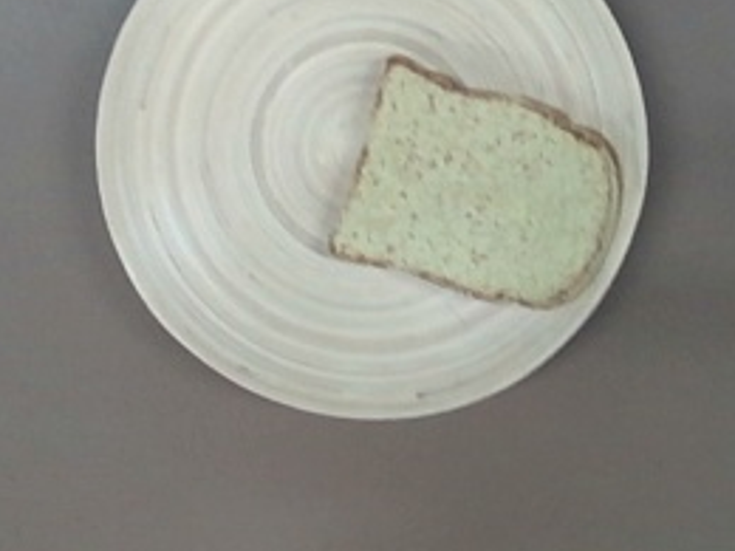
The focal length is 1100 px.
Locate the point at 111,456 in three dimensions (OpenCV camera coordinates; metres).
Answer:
(-0.161, 0.113, 0.687)

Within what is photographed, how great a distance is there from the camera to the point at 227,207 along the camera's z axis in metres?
0.634

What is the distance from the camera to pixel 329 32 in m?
0.611

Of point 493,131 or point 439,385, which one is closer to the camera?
point 493,131

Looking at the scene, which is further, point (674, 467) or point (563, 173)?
point (674, 467)

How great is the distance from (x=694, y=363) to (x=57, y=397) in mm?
387

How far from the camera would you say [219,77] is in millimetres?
615

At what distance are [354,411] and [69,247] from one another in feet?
0.652

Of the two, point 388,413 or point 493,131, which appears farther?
point 388,413

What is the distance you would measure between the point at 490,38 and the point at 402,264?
0.134 meters

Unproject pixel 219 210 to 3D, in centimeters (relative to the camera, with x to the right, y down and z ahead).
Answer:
(-8.7, -3.8, 63.3)

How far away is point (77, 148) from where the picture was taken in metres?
0.646

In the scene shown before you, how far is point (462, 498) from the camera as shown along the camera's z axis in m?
0.686

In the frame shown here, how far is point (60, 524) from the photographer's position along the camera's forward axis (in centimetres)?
69.8

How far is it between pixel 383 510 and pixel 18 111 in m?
0.330

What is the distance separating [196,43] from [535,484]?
0.334 metres

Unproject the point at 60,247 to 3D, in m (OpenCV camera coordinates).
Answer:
(-0.187, -0.017, 0.659)

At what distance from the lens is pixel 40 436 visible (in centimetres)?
68.5

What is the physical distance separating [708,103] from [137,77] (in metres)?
0.323

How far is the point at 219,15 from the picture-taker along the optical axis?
60.1 centimetres

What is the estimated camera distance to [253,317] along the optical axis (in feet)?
2.111
